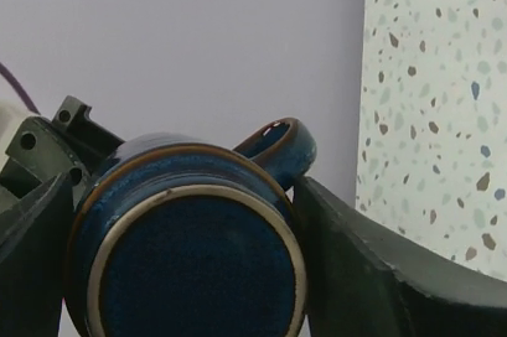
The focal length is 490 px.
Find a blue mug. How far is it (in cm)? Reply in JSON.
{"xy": [187, 288], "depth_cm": 10.9}
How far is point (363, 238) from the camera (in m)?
0.093
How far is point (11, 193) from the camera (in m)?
0.223
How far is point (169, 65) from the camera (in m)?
0.792
